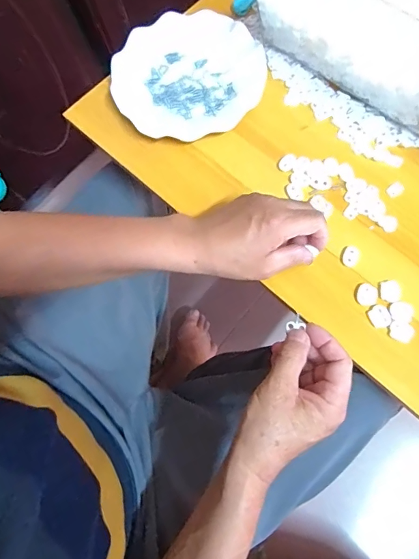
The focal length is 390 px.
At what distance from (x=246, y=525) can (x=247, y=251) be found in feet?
0.722

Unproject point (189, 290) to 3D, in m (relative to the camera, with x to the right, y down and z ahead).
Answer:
(-0.044, 0.025, 0.951)

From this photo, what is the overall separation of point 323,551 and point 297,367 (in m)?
0.664

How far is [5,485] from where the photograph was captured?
0.976ft

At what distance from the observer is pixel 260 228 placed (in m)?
0.350

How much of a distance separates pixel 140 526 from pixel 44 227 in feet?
1.010

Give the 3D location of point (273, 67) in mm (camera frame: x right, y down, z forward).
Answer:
(83, -270, 493)

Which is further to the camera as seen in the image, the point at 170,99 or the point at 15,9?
the point at 15,9

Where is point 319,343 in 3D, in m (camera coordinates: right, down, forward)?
(0.099, 0.057, 0.343)

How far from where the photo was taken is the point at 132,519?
41.0 cm

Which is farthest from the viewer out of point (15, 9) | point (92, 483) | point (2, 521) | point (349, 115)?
point (15, 9)

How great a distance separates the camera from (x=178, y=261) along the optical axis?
14.54 inches

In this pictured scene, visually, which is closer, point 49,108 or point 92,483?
point 92,483

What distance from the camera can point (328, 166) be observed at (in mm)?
440

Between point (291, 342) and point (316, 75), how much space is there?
1.126 feet

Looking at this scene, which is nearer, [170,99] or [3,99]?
[170,99]

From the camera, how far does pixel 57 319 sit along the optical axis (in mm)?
503

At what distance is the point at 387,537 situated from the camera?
816 mm

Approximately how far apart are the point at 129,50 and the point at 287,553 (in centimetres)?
93.4

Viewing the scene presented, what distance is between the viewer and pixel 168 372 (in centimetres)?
76.1

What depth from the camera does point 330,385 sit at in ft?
1.057

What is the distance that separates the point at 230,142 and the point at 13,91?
0.556m

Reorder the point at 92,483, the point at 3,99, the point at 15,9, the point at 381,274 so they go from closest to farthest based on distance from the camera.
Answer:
the point at 92,483
the point at 381,274
the point at 15,9
the point at 3,99
